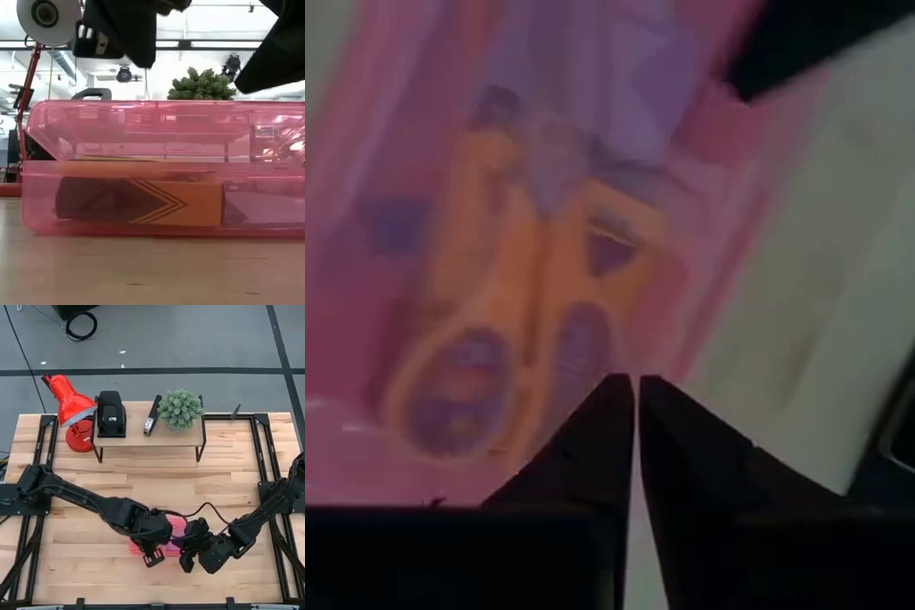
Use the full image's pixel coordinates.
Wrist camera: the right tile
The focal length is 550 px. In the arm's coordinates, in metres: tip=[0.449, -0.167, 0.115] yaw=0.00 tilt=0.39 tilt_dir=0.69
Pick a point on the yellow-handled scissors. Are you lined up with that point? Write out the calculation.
Yellow-handled scissors: at (503, 306)
Spot straight below the gripper: (530, 331)
Offset right in the picture ~ -0.010 m
Offset up in the picture ~ 0.010 m
Picture right, in the arm's axes = (cos(yaw), sin(yaw)) = (cos(0.00), sin(0.00)) = (1.000, 0.000)
Picture up, in the arm's axes = (-sin(yaw), cos(yaw)) = (0.000, 1.000)
Move = offset right * picture right + offset up * picture up = -0.010 * (1.000, 0.000) + 0.010 * (0.000, 1.000) = (-0.010, 0.010) m
Goal = tip + move = (0.449, -0.167) + (-0.010, 0.010) = (0.439, -0.157) m
Length of the move = sqrt((-0.010)**2 + 0.010**2) = 0.014 m
Lined up (within 0.02 m)? 0.014 < 0.02, so yes
